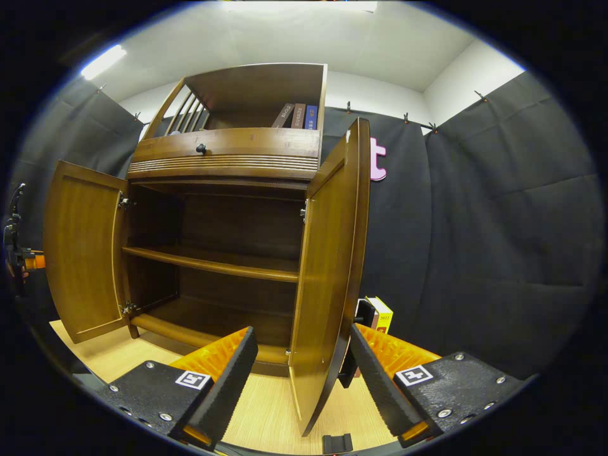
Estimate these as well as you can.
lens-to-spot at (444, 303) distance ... 75 cm
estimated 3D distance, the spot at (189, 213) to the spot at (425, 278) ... 122 cm
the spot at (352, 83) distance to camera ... 148 cm
